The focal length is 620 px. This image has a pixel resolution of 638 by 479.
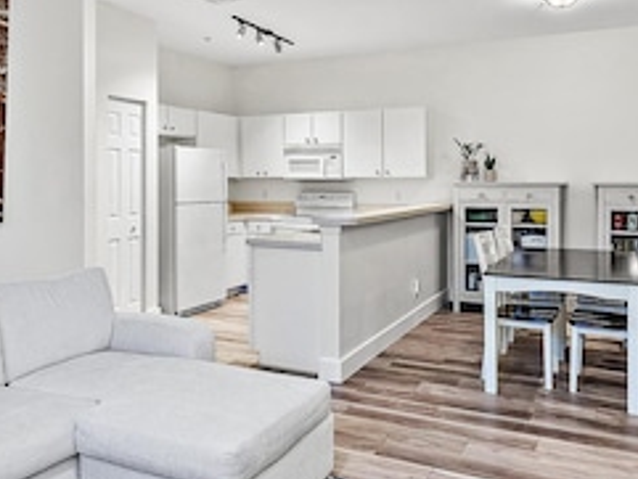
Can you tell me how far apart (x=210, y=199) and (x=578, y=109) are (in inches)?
144

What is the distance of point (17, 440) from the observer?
2152 millimetres

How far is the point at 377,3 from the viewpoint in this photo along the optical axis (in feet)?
15.3

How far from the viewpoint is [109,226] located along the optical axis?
522 cm

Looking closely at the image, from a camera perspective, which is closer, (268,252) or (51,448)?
(51,448)

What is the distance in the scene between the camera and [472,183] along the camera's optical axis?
5.90 metres

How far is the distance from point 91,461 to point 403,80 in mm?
5145

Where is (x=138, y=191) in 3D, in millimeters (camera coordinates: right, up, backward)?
(-1568, 450, -5533)

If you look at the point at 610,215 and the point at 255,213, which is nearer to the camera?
the point at 610,215

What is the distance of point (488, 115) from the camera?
20.0ft

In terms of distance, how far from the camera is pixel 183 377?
2.64 metres

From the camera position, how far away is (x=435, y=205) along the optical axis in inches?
229

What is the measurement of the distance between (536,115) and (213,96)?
358cm

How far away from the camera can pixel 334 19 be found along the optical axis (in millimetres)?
5144

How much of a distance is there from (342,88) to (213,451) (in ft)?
17.7

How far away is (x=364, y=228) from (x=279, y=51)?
296 cm

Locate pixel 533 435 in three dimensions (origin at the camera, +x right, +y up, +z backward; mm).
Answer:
(1082, -961, -3128)

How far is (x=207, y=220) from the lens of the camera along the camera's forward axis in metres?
6.20

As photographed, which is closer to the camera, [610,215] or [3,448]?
[3,448]

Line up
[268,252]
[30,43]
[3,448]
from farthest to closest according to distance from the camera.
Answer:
[268,252] > [30,43] > [3,448]

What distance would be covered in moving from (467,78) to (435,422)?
3.97 metres

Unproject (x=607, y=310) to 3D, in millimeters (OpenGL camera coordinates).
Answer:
(1794, -424, -3791)

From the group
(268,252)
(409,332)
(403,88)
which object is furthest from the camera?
(403,88)
